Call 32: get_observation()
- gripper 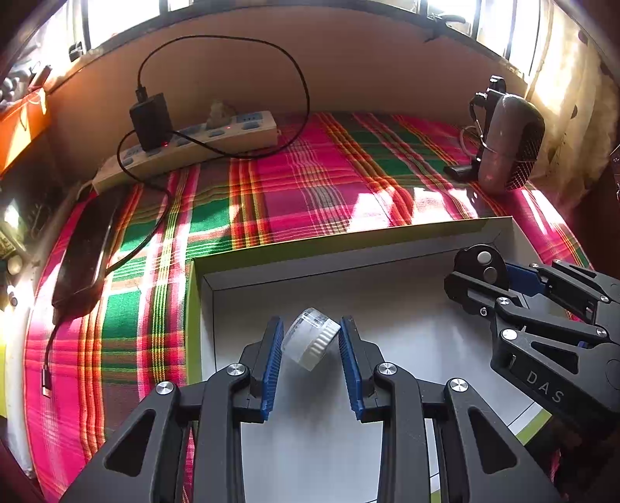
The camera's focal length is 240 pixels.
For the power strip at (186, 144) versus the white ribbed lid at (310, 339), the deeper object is the power strip.
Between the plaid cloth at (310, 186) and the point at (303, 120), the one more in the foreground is the plaid cloth at (310, 186).
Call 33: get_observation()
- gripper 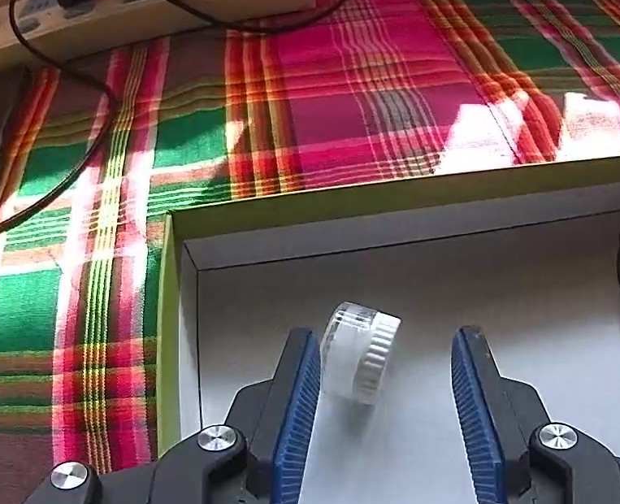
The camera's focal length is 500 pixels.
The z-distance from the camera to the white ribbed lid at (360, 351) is 5.2in.
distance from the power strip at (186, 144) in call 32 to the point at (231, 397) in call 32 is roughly 10.5in
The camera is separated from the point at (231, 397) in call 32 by 2.6in.
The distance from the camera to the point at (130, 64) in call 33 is 10.6in.
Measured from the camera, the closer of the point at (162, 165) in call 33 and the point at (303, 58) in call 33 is the point at (162, 165) in call 33.
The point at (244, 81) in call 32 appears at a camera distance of 10.5in.
